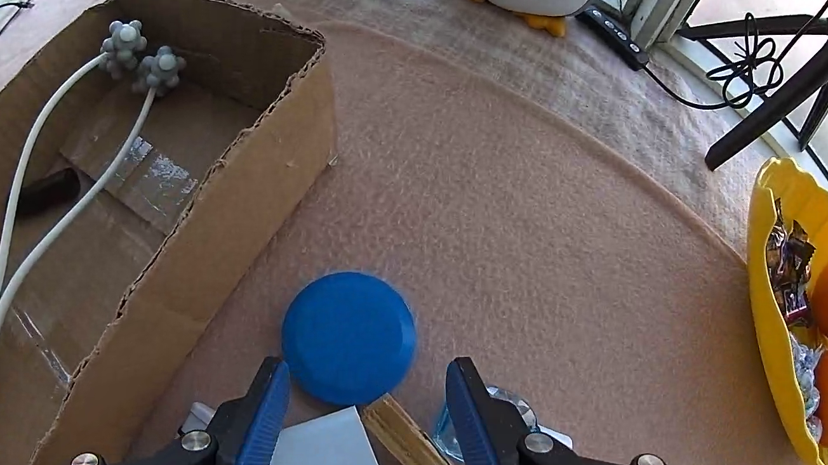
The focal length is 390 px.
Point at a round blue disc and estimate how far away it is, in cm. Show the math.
Location: (348, 327)
Endpoints: (283, 346), (414, 330)
Span in the image = √((414 - 283)² + (346 - 330)²) = 132 px
Actual span ≈ 4.8 cm
Depth = focal length · actual span / span in the image = 390 · 4.8 / 132 = 14.2 cm
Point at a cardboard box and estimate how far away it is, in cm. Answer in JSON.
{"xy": [175, 264], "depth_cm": 10.0}
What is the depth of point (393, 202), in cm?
17.0
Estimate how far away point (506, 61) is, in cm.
20.8
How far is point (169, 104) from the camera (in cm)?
18.3
